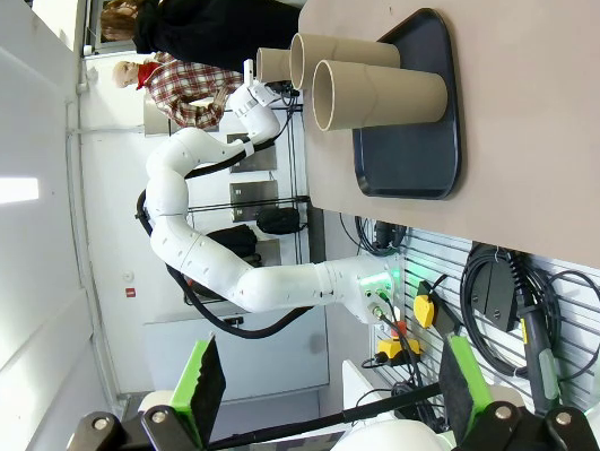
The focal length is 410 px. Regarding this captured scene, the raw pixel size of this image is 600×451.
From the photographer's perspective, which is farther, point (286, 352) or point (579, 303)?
point (286, 352)

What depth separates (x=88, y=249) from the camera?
409.0 cm

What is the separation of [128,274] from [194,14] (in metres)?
3.201

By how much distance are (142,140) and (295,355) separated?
285.6 centimetres

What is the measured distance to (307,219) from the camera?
4.561 meters

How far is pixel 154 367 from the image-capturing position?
13.651 feet

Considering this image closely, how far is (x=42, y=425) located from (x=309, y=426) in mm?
2813

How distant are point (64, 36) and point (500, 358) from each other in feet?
15.349

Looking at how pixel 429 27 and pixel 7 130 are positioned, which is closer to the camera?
pixel 429 27

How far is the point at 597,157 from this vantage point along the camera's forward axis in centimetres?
27.7

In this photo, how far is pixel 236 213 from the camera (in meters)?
4.378

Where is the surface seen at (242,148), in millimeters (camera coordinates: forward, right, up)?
(1148, -165, 219)

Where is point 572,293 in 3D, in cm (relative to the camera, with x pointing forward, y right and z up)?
(46.4, 36.9, -9.1)

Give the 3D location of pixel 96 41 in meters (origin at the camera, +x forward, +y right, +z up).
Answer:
(4.024, -2.379, 2.140)

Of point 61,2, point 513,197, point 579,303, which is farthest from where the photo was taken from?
point 61,2

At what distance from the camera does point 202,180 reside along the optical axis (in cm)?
427.6

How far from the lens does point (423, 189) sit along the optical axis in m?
0.573

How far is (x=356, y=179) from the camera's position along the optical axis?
788 millimetres

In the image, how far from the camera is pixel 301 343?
4249mm

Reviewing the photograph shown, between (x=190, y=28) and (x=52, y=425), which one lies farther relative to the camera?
(x=52, y=425)

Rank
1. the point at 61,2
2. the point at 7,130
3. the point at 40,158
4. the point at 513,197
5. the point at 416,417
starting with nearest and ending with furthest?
the point at 513,197
the point at 416,417
the point at 7,130
the point at 40,158
the point at 61,2

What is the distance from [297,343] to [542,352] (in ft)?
12.899

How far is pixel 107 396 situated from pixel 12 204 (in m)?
2.580
